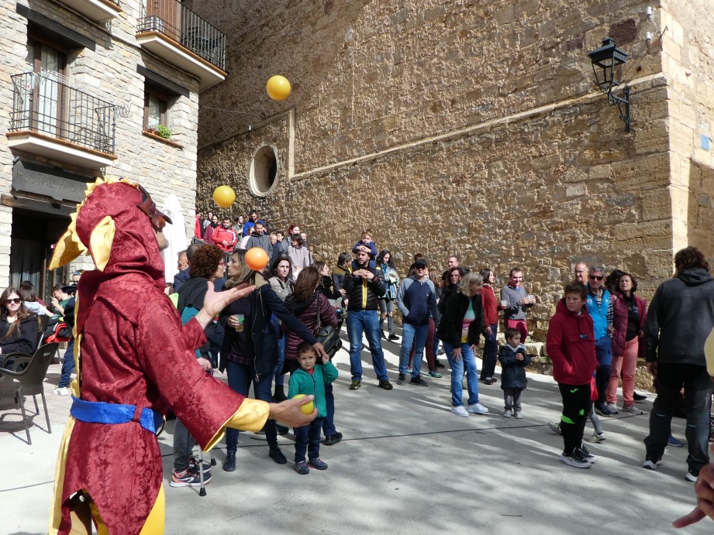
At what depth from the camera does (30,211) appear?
35.1 feet

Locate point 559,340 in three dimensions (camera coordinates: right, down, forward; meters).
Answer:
(1.74, 0.63, 4.73)

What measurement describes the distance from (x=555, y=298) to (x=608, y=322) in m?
2.95

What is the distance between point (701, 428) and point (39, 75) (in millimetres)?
11480

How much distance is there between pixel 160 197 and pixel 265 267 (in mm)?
7157

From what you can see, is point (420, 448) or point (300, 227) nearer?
point (420, 448)

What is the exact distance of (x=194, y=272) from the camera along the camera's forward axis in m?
4.29

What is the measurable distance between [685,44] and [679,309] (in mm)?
6372

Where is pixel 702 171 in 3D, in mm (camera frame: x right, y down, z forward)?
(5459, -1516, 8672)

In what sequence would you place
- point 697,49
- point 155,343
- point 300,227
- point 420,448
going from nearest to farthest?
point 155,343, point 420,448, point 697,49, point 300,227

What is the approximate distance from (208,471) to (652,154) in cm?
757

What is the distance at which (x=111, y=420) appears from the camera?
6.01 ft

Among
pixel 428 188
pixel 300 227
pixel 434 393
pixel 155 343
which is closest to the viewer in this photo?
pixel 155 343

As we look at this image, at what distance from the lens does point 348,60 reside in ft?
44.3

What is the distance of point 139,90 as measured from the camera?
12.3 m

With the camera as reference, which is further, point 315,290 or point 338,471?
point 315,290

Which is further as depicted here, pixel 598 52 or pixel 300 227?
pixel 300 227

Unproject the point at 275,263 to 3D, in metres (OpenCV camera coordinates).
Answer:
(-0.83, -0.04, 5.71)

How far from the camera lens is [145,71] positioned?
40.7 ft

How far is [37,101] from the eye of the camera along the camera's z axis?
10384 mm

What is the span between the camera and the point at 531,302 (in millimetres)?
8157

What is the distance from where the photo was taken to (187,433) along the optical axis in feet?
13.2

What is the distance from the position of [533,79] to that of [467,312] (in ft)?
18.6
